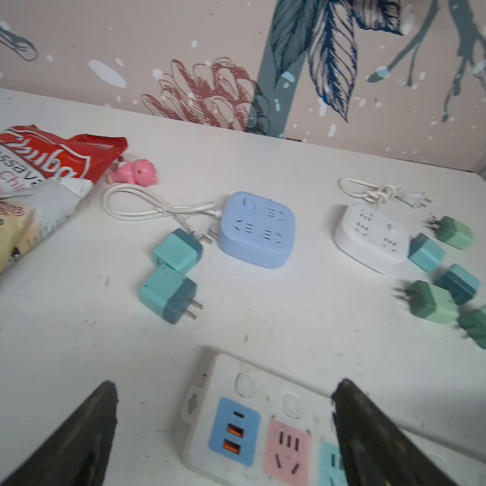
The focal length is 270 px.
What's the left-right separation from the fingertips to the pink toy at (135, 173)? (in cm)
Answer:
left by 11.8 cm
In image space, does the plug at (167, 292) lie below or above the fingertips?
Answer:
above
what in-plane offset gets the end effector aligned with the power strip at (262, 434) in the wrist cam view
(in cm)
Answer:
right by 3.1 cm and down by 13.3 cm
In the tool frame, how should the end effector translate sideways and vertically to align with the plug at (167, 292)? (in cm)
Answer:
left by 5.3 cm and down by 8.0 cm
